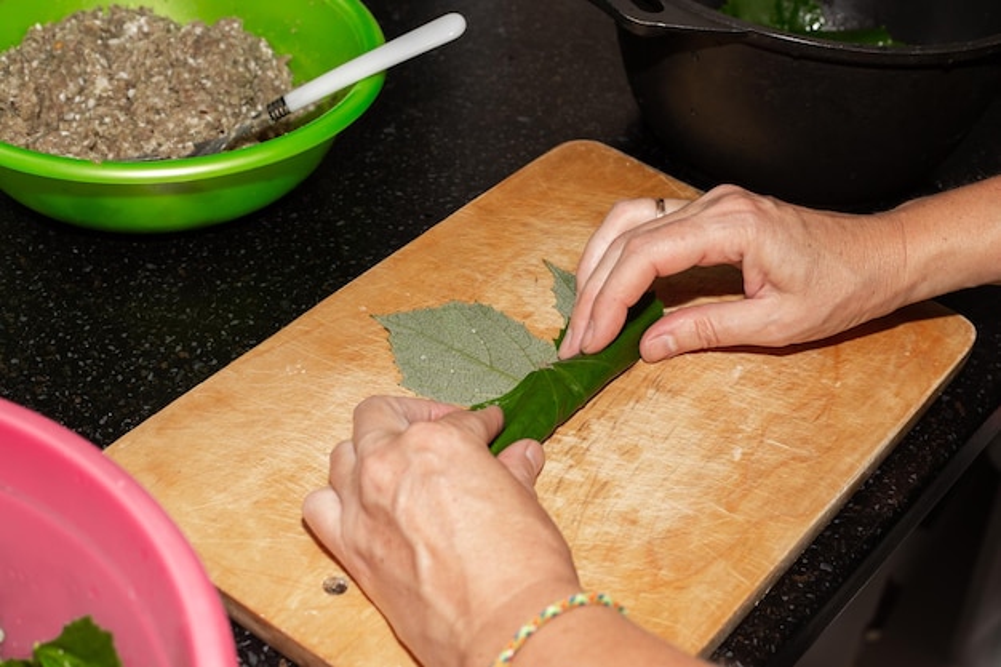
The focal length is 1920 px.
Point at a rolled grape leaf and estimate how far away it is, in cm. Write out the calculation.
Location: (570, 383)
Endpoints: (491, 443), (662, 312)
Span in pixels = √((662 - 491)² + (443 - 312)²) = 215 px
True span ≈ 10.0 cm
Depth = focal length × true span / span in pixels = 1920 × 10.0 / 215 = 89.3 cm
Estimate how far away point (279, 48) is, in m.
1.07
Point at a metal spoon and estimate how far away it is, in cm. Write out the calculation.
Location: (341, 77)
Endpoints: (187, 154), (462, 19)
Span in pixels = √((462 - 187)² + (154 - 19)²) = 306 px
True span ≈ 15.6 cm
Depth = focal length × true span / span in pixels = 1920 × 15.6 / 306 = 97.9 cm
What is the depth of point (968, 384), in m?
0.97
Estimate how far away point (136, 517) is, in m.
0.69
